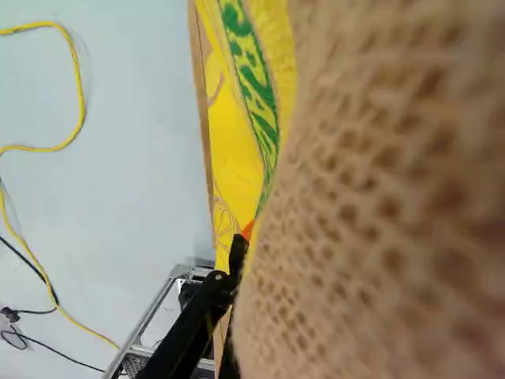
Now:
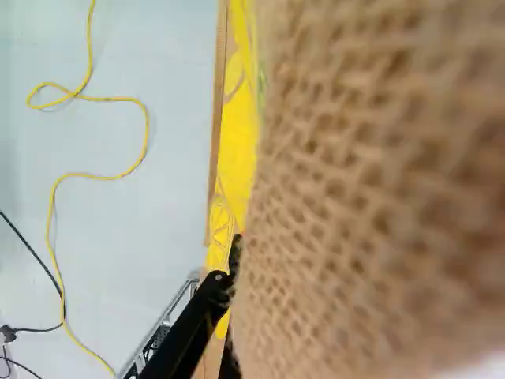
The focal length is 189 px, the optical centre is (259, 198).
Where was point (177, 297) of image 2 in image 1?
[151, 307]
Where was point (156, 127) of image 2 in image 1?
[91, 66]
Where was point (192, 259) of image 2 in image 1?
[176, 247]
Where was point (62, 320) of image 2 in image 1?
[56, 305]
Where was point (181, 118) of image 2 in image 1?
[123, 45]
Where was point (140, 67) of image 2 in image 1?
out of view
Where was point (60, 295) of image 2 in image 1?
[44, 281]
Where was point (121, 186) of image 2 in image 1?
[69, 160]
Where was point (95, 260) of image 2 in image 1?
[67, 248]
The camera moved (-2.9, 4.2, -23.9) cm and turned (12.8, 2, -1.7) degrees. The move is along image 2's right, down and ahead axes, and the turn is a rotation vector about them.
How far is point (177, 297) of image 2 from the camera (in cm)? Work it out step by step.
Match in image 1: (151, 307)
Lens distortion: small
Without the rotation = (151, 307) rotated by (-12.8, -2, 1.7) degrees = (117, 372)
Parallax in y = 372 - 297 = 75 px
Pixels from centre = 372 - 198 = 174 px
Depth = (focal length × move down - pixels from centre × move ahead) / parallax = (189 × 4.2 - 174 × (-23.9)) / 75 = (793.8 - (-4158.6)) / 75 = 4952.4 / 75 = 66.0 cm
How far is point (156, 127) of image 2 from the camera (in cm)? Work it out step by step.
Match in image 1: (91, 66)
Lens distortion: too large to triangulate
Depth ≈ 76.9 cm
